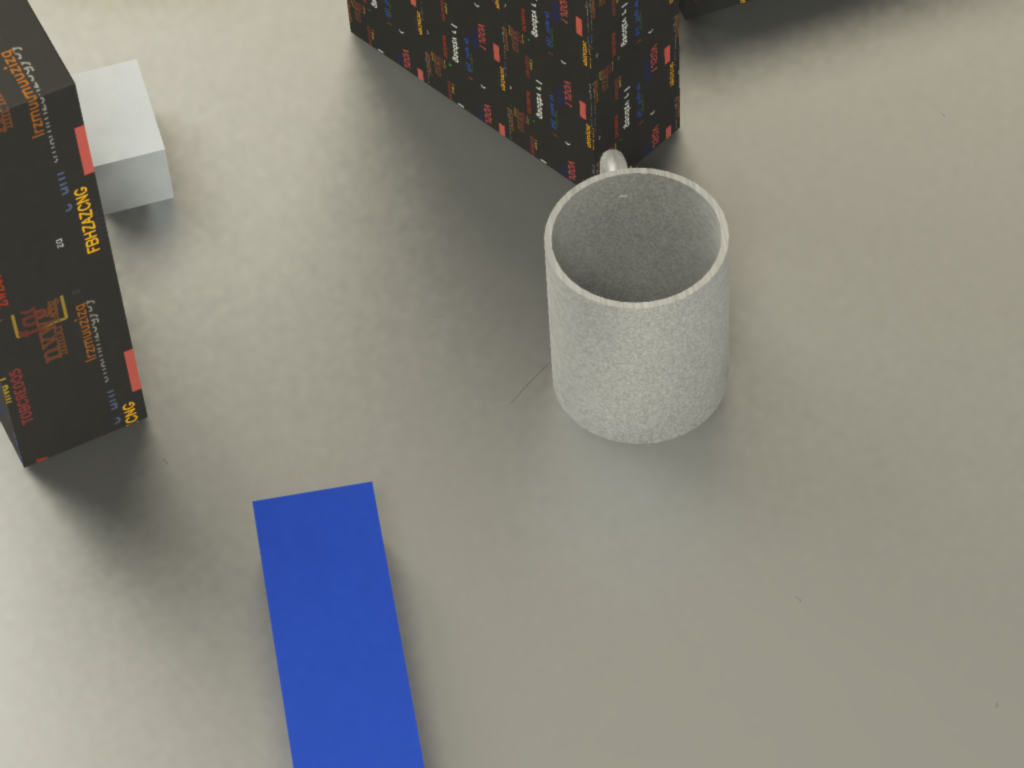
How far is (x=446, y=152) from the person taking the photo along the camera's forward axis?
156.1 centimetres

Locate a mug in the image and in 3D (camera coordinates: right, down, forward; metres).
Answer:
(642, 345), at (0.054, -0.016, 1.398)

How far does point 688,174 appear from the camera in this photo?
1.545 meters

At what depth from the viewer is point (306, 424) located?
1.467m

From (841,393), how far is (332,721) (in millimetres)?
284

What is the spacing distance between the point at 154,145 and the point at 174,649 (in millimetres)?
255

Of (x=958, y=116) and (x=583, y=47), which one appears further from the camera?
(x=958, y=116)

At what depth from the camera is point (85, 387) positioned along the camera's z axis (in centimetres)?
143.8

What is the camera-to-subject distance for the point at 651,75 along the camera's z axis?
4.971 ft

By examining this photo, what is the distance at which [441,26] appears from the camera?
60.75 inches

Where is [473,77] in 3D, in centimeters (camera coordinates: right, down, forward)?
(-1.8, -14.1, 155.1)

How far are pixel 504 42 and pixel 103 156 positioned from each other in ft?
0.619

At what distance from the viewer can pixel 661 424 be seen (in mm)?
1442

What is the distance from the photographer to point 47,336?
140.3 centimetres

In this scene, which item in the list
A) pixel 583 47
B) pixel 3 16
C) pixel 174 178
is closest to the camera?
pixel 3 16

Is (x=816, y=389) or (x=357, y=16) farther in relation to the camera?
(x=357, y=16)

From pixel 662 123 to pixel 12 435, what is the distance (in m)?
0.332

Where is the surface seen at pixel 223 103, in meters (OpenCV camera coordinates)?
(-0.136, -0.132, 1.586)
